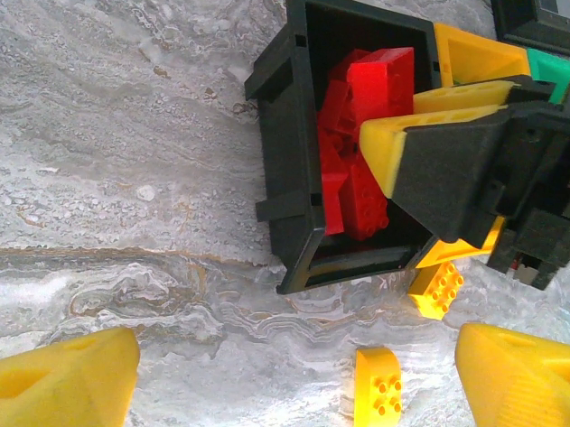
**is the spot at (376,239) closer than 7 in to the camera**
no

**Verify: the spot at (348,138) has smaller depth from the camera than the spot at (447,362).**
yes

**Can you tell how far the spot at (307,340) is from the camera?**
Close to 10.6 in.

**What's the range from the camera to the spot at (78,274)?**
It's roughly 8.1 in from the lens.

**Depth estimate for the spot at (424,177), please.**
Estimated at 6.1 in.

